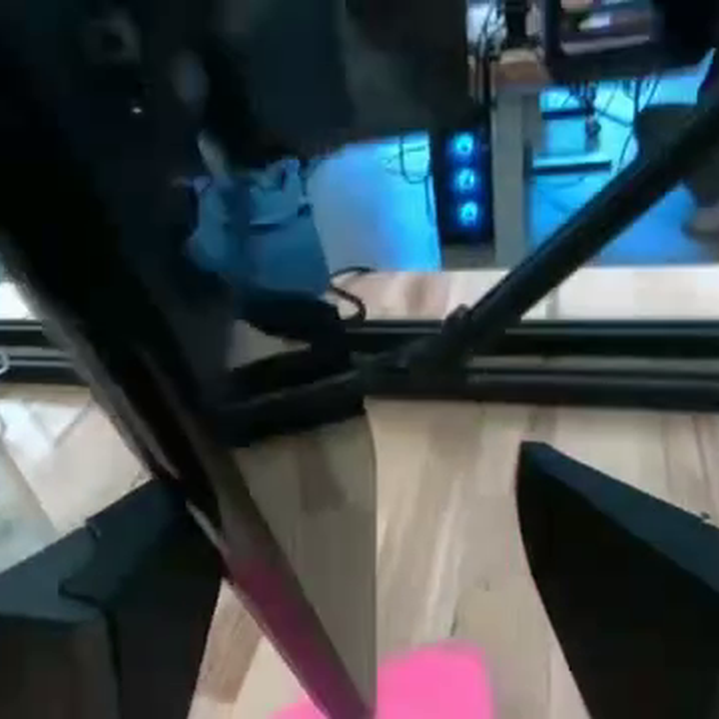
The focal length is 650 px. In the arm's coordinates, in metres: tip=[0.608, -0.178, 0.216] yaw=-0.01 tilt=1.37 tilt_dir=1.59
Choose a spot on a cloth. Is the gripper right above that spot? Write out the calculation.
Cloth: pixel (418, 684)
Where the gripper would land: below the picture
Gap right in the picture ≈ 0.005 m
Gap up in the picture ≈ 0.082 m
Picture right, in the arm's axes = (cos(yaw), sin(yaw)) = (cos(-0.01), sin(-0.01)) = (1.000, -0.010)
Picture up, in the arm's axes = (-sin(yaw), cos(yaw)) = (0.010, 1.000)
Move = gap right × picture right + gap up × picture up = 0.005 × (1.000, -0.010) + 0.082 × (0.010, 1.000) = (0.006, 0.082) m
Goal = tip + move = (0.608, -0.178) + (0.006, 0.082) = (0.614, -0.096) m
Length of the move = √(0.006² + 0.082²) = 0.082 m
Lined up (within 0.02 m)? 0.082 ≥ 0.02, so no
